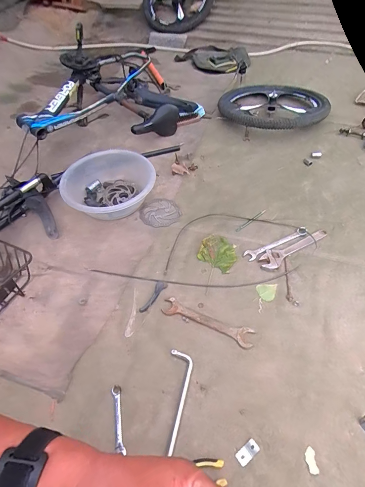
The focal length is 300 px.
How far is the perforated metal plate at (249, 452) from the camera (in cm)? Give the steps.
Edges: (256, 443), (238, 462)
True span across the line of sight ≈ 5.9 cm
Span in the image = √((256 - 238)² + (462 - 443)²) = 26 px
Depth = focal length · true span / span in the image = 300 · 5.9 / 26 = 68.1 cm
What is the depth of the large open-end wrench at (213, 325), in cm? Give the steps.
Edges: (166, 307), (253, 345)
True span across the line of sight ≈ 26.8 cm
Span in the image = √((253 - 166)² + (345 - 307)²) = 95 px
Depth = focal length · true span / span in the image = 300 · 26.8 / 95 = 84.6 cm
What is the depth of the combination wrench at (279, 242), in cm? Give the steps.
Edges: (244, 256), (306, 229)
True span across the line of sight ≈ 23.3 cm
Span in the image = √((306 - 244)² + (256 - 229)²) = 68 px
Depth = focal length · true span / span in the image = 300 · 23.3 / 68 = 102.8 cm
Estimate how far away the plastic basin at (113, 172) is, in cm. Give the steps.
Edges: (59, 183), (155, 183)
True span across the line of sight ≈ 36.7 cm
Span in the image = 155 - 59 = 96 px
Depth = focal length · true span / span in the image = 300 · 36.7 / 96 = 114.7 cm
